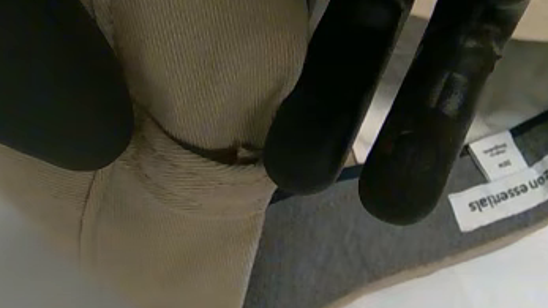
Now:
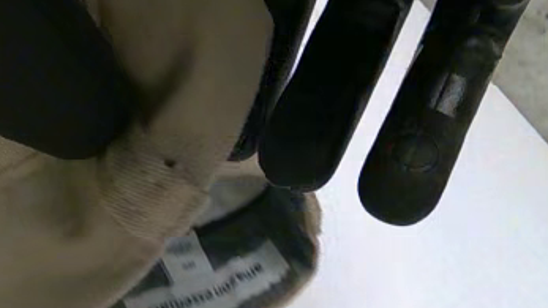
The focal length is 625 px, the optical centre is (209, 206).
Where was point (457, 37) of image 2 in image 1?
on the gripper
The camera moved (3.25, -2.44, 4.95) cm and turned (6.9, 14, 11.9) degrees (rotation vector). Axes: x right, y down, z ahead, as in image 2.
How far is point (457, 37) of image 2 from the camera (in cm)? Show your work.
Same point in image 1: it moves with the camera, so can't triangulate
Depth ≈ 11.4 cm
